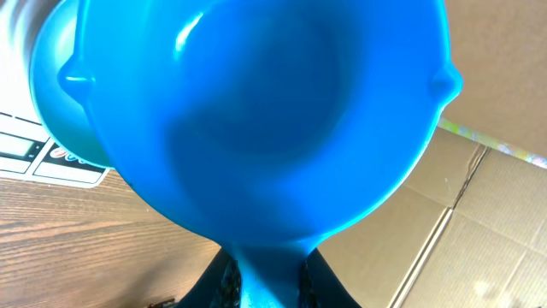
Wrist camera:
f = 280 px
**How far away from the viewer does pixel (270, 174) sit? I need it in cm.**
9.8

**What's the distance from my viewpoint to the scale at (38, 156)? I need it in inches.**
10.7

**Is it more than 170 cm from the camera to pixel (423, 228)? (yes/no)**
no

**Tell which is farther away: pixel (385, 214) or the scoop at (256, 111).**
pixel (385, 214)

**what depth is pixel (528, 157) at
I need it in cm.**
76.3

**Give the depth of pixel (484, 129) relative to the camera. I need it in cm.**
74.6

